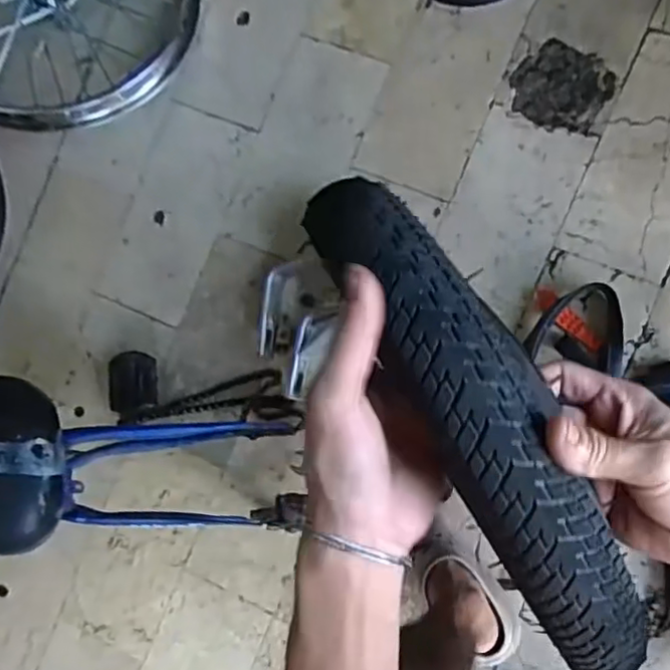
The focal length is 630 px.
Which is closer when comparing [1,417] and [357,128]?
[1,417]

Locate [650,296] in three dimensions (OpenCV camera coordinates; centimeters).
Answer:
(39.2, -4.8, 74.8)

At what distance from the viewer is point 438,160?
900mm

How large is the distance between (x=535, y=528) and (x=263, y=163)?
80.9 cm

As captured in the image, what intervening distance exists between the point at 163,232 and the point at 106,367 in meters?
0.210

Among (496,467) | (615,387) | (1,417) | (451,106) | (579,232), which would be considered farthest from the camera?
(451,106)

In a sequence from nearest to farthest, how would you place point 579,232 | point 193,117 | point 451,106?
point 579,232, point 451,106, point 193,117

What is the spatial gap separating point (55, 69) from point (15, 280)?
29.7 cm

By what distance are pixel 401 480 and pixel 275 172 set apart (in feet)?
2.432

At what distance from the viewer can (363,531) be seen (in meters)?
0.293

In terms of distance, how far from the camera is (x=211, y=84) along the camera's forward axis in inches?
41.45

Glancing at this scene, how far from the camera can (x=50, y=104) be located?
105.4cm

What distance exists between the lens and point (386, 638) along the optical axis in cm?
29.0

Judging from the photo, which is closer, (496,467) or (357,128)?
(496,467)

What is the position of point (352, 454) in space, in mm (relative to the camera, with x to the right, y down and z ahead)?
(10, 56, 293)

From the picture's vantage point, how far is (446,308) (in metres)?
0.298

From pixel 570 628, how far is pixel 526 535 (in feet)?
0.208

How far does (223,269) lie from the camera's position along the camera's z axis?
99.8cm

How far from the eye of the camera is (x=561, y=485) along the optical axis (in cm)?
27.1

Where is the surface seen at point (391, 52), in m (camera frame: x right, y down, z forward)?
(0.094, -0.366, 0.967)

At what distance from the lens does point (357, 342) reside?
0.977ft

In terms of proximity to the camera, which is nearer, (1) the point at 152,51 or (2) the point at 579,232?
(2) the point at 579,232

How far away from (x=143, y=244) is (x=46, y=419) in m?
0.535
